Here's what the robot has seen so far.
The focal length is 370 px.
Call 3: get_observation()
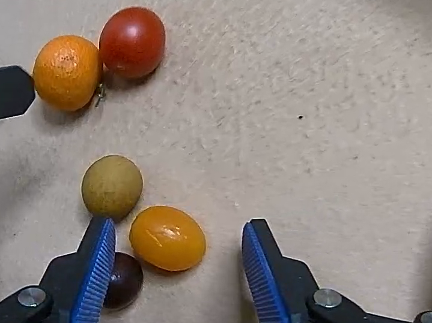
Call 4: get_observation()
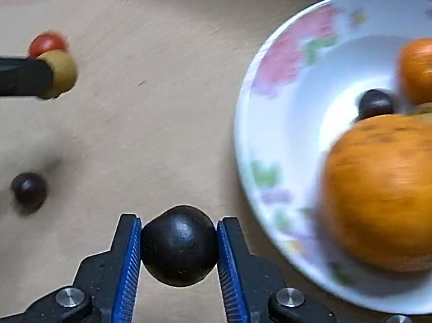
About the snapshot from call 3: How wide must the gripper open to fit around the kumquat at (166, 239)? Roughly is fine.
The kumquat at (166, 239): about 0.03 m.
